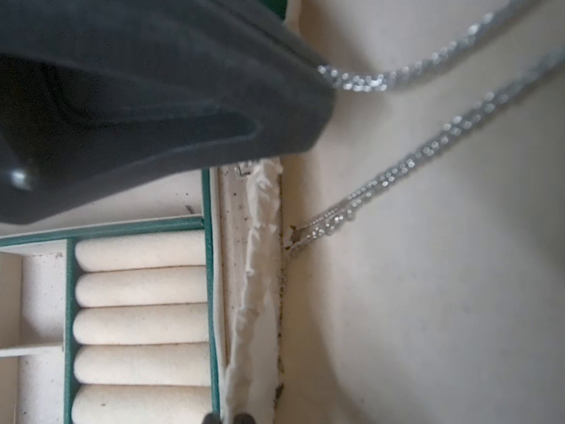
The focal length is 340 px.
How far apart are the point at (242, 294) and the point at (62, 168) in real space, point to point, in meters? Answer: Roughly 0.072 meters.
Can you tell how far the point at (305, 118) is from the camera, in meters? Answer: Estimated at 0.069 meters.
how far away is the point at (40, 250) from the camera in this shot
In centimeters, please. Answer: 14.9 centimeters or so.
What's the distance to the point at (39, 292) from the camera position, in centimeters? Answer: Roughly 17.0 centimeters from the viewpoint.
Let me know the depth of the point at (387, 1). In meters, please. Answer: The depth is 0.084 meters.
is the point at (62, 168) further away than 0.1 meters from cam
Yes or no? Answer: no
